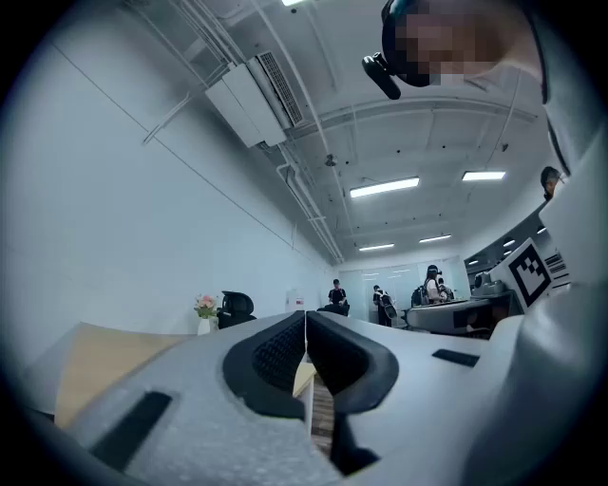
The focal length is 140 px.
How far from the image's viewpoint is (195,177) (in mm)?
1096

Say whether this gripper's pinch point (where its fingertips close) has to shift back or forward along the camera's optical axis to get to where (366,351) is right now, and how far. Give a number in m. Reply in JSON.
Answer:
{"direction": "back", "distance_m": 0.060}

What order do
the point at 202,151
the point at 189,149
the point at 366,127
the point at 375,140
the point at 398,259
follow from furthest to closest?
the point at 398,259, the point at 375,140, the point at 366,127, the point at 202,151, the point at 189,149

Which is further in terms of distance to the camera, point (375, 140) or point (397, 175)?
point (397, 175)

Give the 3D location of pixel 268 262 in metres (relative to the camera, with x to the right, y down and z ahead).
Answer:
(-0.505, 0.334, 2.030)

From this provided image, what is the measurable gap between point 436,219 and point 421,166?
2828 mm

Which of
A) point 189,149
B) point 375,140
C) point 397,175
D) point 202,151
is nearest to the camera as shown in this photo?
point 189,149

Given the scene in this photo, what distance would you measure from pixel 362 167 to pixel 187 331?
3613mm

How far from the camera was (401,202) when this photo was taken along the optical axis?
142.20 inches

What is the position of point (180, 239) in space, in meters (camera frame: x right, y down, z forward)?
(-0.984, 0.001, 0.938)

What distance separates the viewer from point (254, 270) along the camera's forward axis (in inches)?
68.13

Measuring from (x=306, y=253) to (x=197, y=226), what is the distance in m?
2.636

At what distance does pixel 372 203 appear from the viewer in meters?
3.790

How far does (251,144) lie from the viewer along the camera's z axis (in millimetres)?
1548

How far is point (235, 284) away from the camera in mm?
1405

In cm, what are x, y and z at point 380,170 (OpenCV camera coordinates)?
(166.5, -149.5, 269.2)

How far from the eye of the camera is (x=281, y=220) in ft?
8.494

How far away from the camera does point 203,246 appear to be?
44.95 inches

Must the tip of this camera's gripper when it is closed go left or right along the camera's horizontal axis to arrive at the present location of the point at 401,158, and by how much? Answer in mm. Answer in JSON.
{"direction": "right", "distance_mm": 1982}

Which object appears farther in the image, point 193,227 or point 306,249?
point 306,249

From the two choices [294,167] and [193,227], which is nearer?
[193,227]

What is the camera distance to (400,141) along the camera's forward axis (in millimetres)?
2036

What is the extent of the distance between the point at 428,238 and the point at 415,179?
360.5 cm

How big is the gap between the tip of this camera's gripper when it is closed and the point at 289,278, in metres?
2.503

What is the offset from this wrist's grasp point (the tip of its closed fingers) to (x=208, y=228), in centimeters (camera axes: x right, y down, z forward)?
(-90.4, -16.0, 110.2)

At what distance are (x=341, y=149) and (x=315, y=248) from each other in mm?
2717

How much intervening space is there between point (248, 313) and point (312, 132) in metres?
2.441
